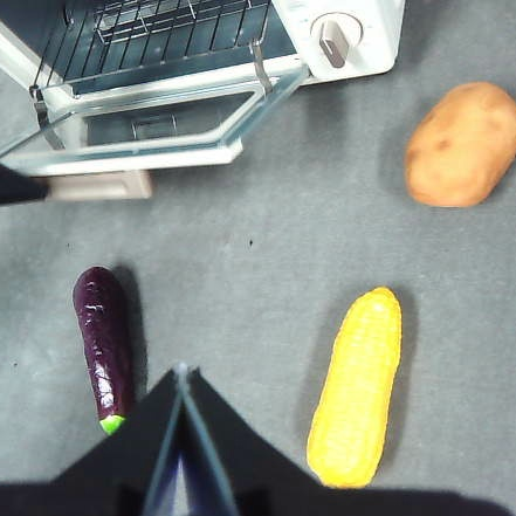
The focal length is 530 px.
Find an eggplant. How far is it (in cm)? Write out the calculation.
Location: (104, 339)
Endpoints: (84, 353), (130, 345)
Size in pixels = sqrt((130 - 84)**2 + (353 - 345)**2) = 47 px
Real size ~ 4.0 cm
Depth = focal length * real size / size in pixels = 530 * 4.0 / 47 = 45.1 cm
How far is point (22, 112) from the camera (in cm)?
69.2
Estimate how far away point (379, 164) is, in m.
0.42
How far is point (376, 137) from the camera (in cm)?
42.8
